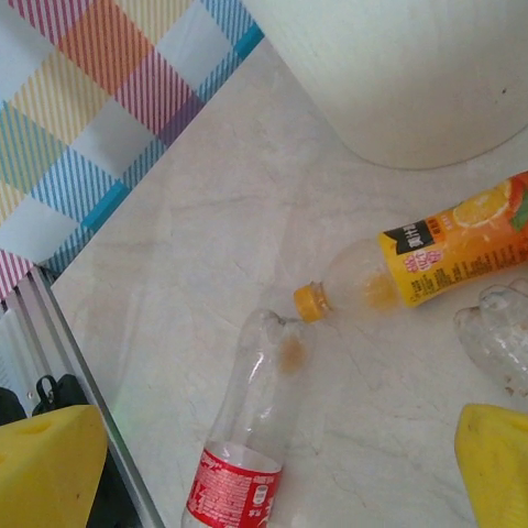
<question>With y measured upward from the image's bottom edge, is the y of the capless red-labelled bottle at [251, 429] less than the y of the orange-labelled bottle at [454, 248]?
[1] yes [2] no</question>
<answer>1</answer>
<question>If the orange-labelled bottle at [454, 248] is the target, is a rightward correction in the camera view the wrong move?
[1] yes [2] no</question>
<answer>2</answer>
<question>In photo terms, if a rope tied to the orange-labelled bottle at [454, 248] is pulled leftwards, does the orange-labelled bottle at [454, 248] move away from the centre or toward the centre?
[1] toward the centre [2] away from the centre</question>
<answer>1</answer>
